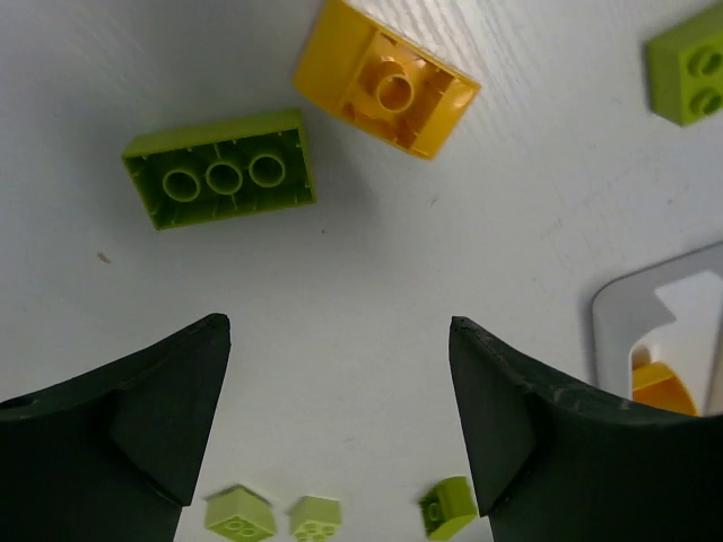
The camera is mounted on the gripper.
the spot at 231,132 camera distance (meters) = 0.154
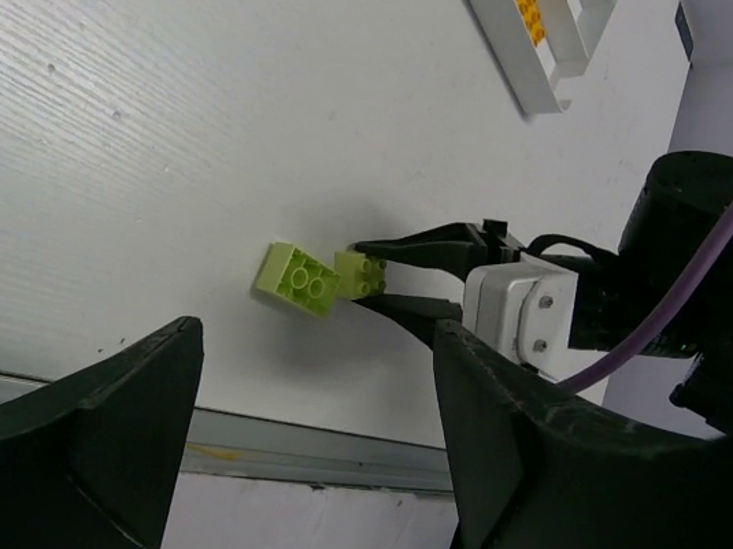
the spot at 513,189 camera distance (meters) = 0.537
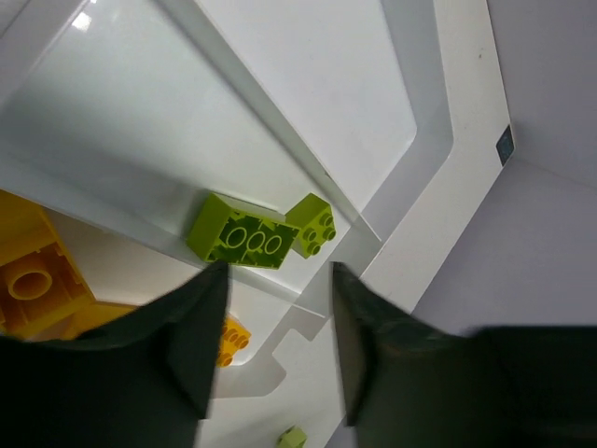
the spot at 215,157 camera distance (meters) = 0.188
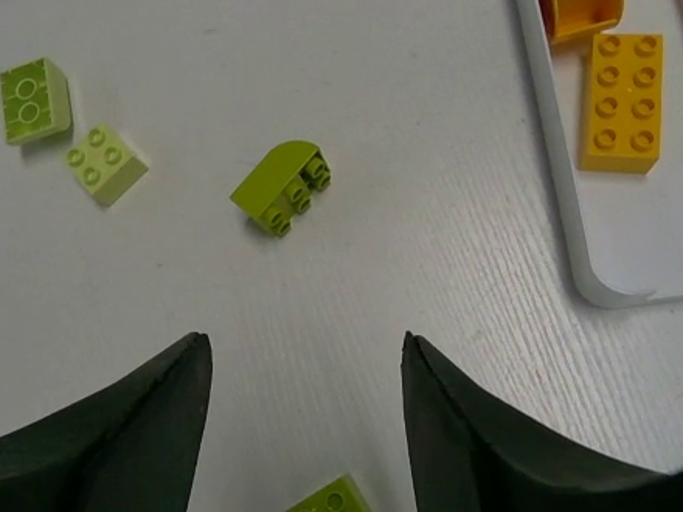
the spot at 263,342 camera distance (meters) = 0.310
